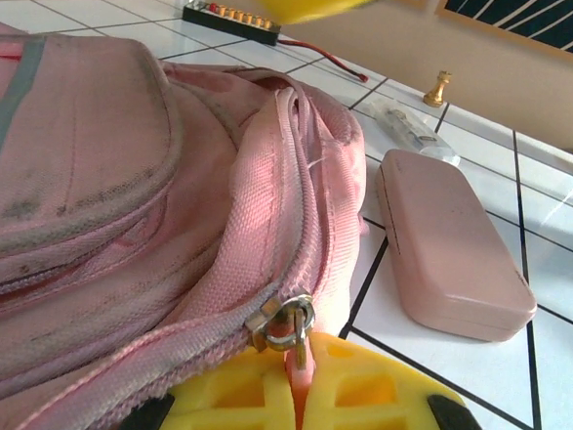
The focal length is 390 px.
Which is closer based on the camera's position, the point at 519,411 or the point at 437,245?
the point at 519,411

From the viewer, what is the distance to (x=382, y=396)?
0.227 ft

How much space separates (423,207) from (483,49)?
459 mm

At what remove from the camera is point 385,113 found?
430 millimetres

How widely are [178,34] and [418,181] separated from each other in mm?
389

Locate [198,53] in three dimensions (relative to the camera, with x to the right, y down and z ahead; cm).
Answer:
(-10.8, -19.8, 47.0)

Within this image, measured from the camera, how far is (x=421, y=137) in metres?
0.391

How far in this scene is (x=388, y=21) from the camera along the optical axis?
2.042 feet

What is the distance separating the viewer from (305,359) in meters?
0.074

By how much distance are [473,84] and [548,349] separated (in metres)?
0.499

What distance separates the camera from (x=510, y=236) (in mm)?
319

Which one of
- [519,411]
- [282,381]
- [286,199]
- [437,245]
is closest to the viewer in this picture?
[282,381]

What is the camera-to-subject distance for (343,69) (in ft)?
1.893

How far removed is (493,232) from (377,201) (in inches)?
3.37

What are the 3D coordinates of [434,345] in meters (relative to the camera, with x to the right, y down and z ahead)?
(0.080, 0.070, 0.207)

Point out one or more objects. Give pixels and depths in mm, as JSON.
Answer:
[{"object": "metal slider", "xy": [282, 320], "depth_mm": 83}, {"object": "small brass pawn", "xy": [436, 88], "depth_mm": 544}]

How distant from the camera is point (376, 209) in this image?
0.298 metres

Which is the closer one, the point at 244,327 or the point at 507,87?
the point at 244,327
